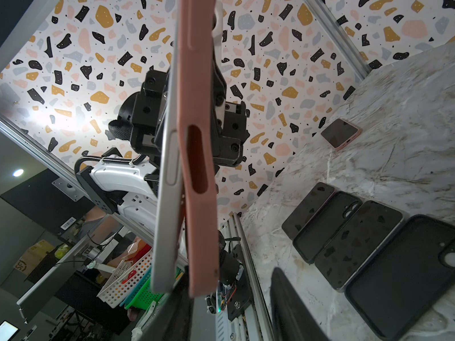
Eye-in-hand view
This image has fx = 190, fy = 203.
Input: Robot, how far up or down in your own frame do you need to shift to line up with the pink phone case located at [196, 12] in cm?
Output: 10.2 cm up
Input: The dark phone located at [321, 192] sits on which side of the fingers, left or right?
Output: Right
Input: The gripper tips — how far from the black case located at [336, 211] in cm?
Output: 35.7 cm
Input: Estimate how far from the lens the dark phone located at [321, 192] is. [cm]
Output: 45.1 cm
Input: What is the remaining forward travel for the fingers to reach the pink phone case located at [196, 12] in cm?
Output: 1.4 cm
Input: distance left right from fingers to the pink phone case located at [196, 12] in cm?
Output: 1.0 cm left
